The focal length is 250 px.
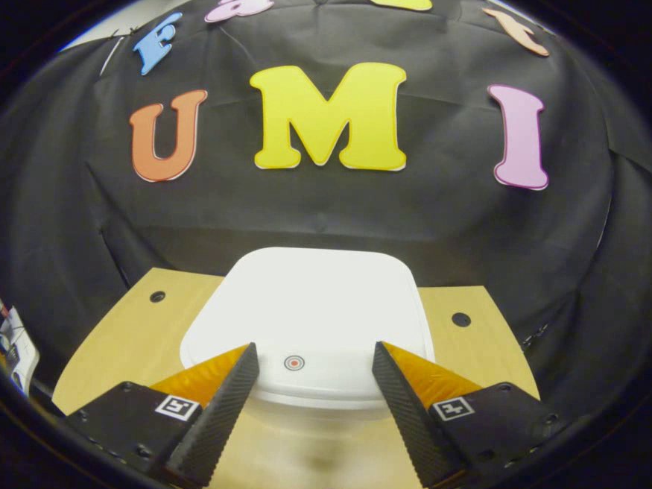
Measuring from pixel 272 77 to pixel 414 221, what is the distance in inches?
19.94

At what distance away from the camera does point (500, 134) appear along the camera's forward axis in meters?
0.368

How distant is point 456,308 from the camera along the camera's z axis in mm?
539

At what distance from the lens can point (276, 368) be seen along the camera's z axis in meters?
0.142

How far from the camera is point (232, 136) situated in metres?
0.482

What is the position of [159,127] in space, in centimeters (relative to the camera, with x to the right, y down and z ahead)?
(-47.6, -39.0, 47.8)

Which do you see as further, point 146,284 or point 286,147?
point 146,284

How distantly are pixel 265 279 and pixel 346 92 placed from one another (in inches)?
18.09

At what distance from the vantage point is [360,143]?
46.1 centimetres

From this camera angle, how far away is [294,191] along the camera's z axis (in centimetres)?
53.2

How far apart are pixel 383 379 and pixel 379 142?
48.1 centimetres

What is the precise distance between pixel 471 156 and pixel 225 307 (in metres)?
0.546

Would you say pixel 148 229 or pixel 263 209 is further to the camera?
pixel 148 229

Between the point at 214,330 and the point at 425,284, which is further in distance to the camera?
the point at 425,284

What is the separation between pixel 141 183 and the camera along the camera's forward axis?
553 millimetres

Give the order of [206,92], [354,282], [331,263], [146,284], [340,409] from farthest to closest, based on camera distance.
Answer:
[146,284]
[206,92]
[331,263]
[354,282]
[340,409]

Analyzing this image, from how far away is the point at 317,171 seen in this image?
504 millimetres

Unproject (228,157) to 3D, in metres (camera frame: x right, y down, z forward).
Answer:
(-0.233, -0.240, 0.505)

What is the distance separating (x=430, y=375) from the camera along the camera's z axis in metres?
0.099

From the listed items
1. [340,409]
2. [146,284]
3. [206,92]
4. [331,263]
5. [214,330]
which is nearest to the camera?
[340,409]

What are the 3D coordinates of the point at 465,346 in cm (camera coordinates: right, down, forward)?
(31.8, 25.6, 42.4)

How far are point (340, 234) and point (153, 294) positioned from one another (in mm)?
572

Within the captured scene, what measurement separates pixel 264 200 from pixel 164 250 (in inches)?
16.65
